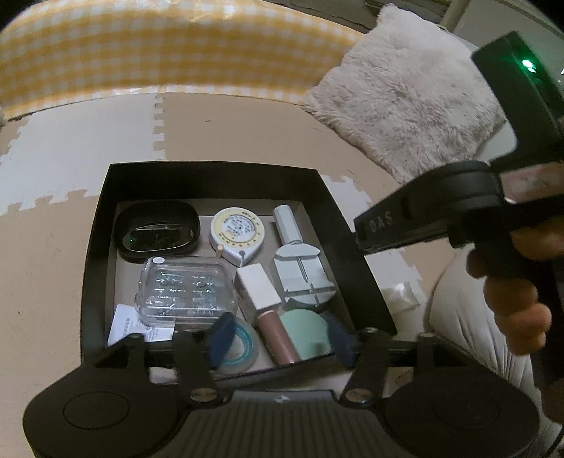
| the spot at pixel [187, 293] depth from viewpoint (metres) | 0.19 |
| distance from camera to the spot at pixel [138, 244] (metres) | 0.19 |
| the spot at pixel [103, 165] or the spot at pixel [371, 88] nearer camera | spot at pixel [103, 165] |
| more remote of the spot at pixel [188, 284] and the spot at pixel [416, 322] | spot at pixel [416, 322] |
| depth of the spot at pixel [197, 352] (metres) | 0.08 |
